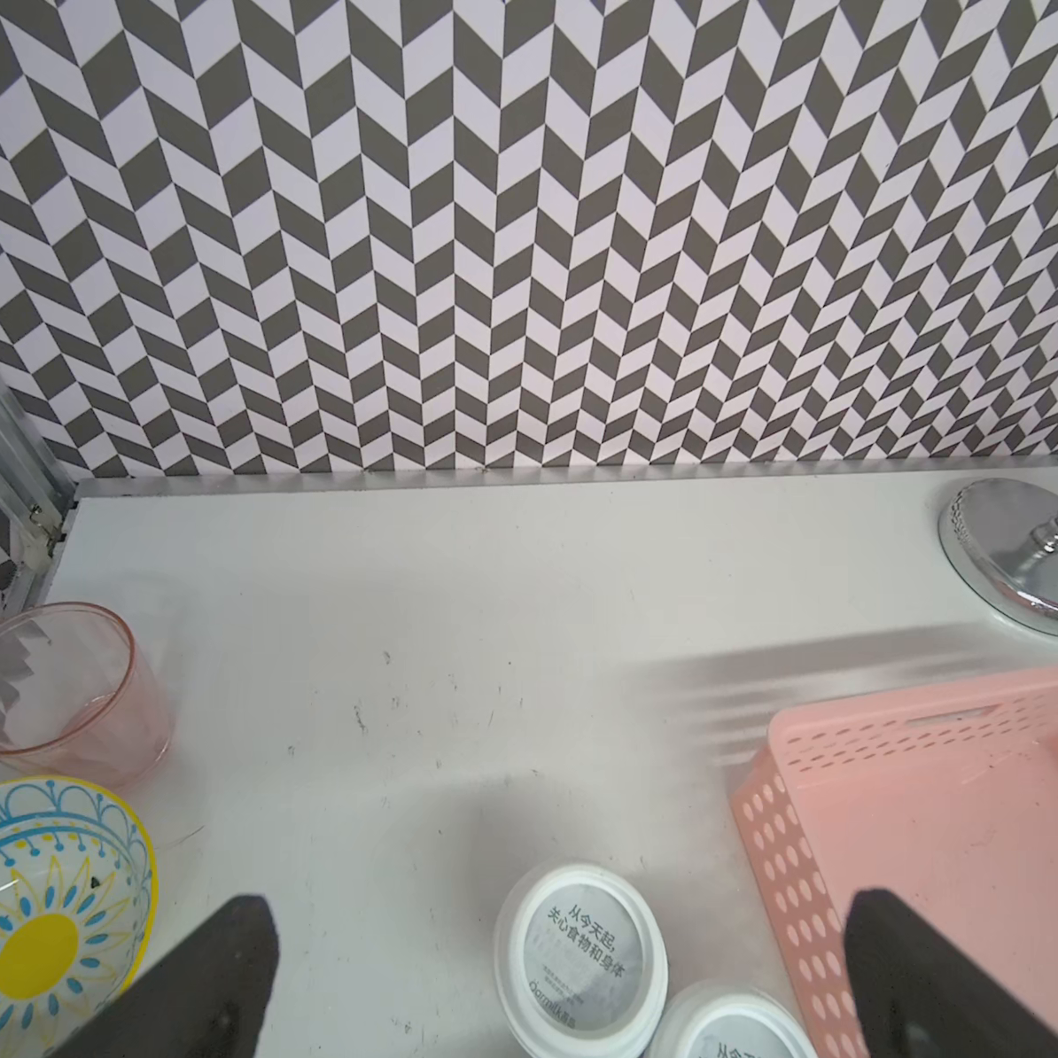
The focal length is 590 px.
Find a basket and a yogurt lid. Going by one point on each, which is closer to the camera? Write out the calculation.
Basket: pixel (1031, 799), depth ≈ 38.3 cm
Yogurt lid: pixel (724, 1024), depth ≈ 23.4 cm
Compare the depths: 23.4 < 38.3
Closer to the camera: yogurt lid
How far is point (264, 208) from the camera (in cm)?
34.4
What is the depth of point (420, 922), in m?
0.30
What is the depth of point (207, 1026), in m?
0.07
